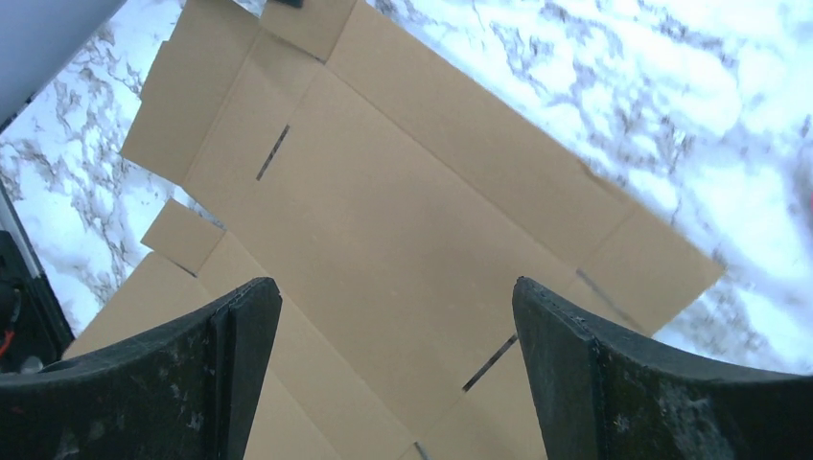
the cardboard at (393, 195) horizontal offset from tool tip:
left by 0.3 inches
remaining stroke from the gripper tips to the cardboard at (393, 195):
6.1 inches
